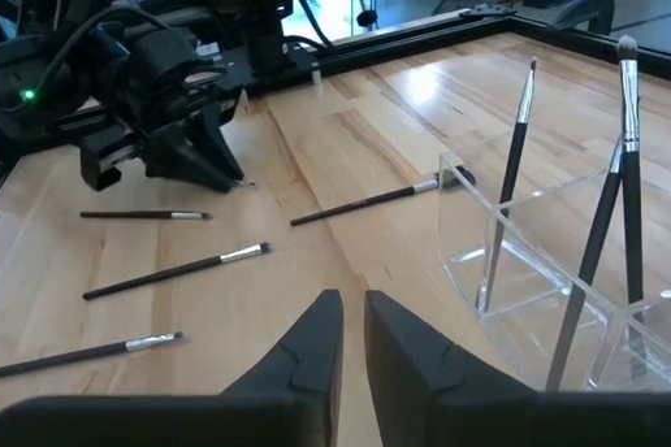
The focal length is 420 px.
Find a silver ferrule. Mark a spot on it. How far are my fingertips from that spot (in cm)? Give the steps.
Where the fingertips would meet: at (354, 308), depth ≈ 10.9 cm
Silver ferrule: at (631, 127), depth ≈ 18.1 cm
Forward = object depth − fingertip depth = 18.1 − 10.9 = 7.2 cm
Right of the fingertips ≈ 12.7 cm
Down from the fingertips ≈ -6.6 cm
Distance = √(forward² + right² + down²) = √(7.2² + 12.7² + (-6.6)²) = 16.0 cm
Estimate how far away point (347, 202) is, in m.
0.353
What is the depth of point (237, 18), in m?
0.553
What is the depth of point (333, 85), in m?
0.573
